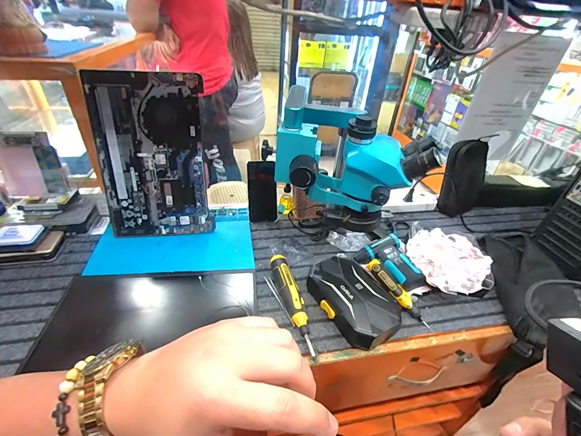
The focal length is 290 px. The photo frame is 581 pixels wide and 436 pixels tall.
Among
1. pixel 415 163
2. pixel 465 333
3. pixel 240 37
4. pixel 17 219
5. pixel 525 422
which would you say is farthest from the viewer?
pixel 240 37

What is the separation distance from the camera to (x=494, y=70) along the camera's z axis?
74.0 centimetres

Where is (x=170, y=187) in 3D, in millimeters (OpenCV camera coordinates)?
(-281, -71, 676)

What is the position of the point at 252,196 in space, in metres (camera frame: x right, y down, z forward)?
(-0.098, -0.056, 0.759)

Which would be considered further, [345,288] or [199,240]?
[199,240]

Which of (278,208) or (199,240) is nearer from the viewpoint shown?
(199,240)

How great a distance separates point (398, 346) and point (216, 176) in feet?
5.048

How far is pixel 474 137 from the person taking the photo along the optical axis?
0.850m

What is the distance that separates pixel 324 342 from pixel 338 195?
0.273 meters

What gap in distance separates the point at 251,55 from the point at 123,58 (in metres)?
1.341

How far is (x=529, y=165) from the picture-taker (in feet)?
5.781

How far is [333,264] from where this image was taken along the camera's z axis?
60.8 centimetres

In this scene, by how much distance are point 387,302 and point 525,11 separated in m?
0.510

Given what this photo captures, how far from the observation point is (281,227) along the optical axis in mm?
776

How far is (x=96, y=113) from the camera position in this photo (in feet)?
1.975

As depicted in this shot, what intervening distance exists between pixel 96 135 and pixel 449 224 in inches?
36.72

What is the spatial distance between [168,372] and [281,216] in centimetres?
62.5

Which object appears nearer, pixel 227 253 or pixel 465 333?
pixel 465 333

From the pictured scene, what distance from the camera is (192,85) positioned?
607 millimetres

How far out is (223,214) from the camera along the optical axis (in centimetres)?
80.1

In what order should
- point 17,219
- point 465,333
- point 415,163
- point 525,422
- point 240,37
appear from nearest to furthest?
point 525,422 → point 415,163 → point 465,333 → point 17,219 → point 240,37

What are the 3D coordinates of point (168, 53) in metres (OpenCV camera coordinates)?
(-0.580, -0.785, 1.382)

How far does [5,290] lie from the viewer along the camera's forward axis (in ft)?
1.830
